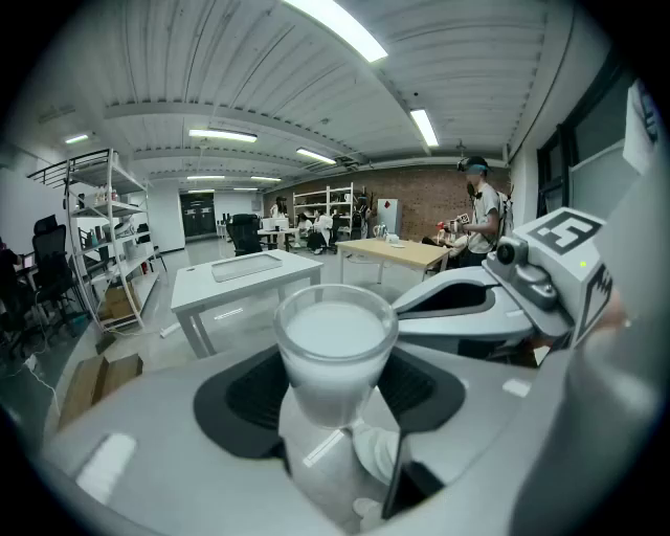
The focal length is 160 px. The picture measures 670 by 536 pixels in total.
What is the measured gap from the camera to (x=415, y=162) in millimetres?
2979

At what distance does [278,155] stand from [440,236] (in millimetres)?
4428

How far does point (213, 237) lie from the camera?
5.577 metres

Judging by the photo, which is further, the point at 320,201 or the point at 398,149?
the point at 320,201

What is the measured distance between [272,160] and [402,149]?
335.2 centimetres

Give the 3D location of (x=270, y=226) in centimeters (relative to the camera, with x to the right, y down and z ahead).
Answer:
(-115.1, -72.4, 264.6)

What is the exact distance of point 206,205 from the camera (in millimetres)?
5016

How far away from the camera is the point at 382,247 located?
1.433 m

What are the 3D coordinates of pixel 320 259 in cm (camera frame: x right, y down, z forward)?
(-32.4, -18.2, 349.4)

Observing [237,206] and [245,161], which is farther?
[237,206]

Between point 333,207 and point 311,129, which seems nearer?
point 311,129

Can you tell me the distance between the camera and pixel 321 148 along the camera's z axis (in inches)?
126.78

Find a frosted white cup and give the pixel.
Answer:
(335, 336)

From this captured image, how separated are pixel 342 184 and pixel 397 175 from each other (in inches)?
68.86

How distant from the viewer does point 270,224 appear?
8.636ft

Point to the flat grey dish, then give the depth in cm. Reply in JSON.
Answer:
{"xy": [245, 269], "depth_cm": 69.5}

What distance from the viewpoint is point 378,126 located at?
2.215 meters

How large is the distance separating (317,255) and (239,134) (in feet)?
9.282

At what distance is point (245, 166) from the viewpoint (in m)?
4.242
